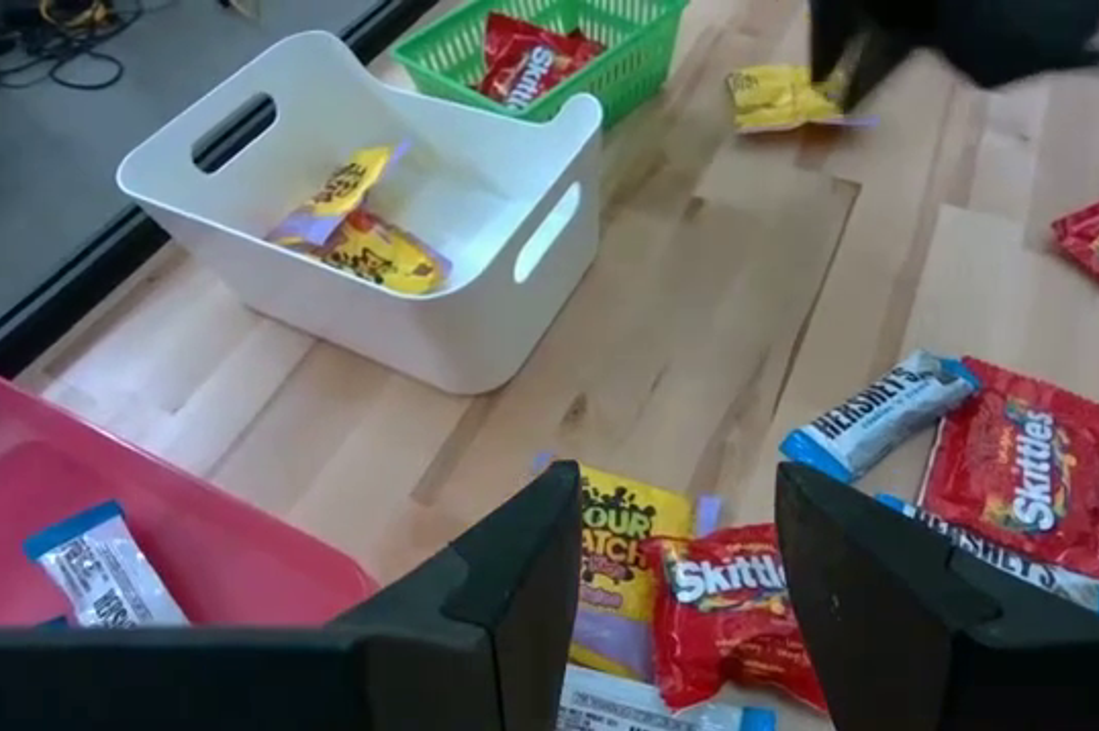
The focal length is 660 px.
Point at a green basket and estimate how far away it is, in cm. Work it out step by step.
Pixel: (436, 64)
Endpoints: (403, 64), (669, 64)
Size in pixels = 669 - 403 = 266 px
Physical size: about 16.2 cm
Depth = focal length * physical size / size in pixels = 660 * 16.2 / 266 = 40.2 cm
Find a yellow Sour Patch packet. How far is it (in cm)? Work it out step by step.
Pixel: (636, 511)
Endpoints: (605, 671), (650, 487)
Size in pixels = sqrt((650 - 605)^2 + (671 - 487)^2) = 189 px
Physical size: about 7.1 cm
Depth = focal length * physical size / size in pixels = 660 * 7.1 / 189 = 24.8 cm
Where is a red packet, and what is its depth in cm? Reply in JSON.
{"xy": [1030, 450], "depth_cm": 27.2}
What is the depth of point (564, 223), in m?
0.303
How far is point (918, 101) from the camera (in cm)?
41.7
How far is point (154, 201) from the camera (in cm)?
28.1
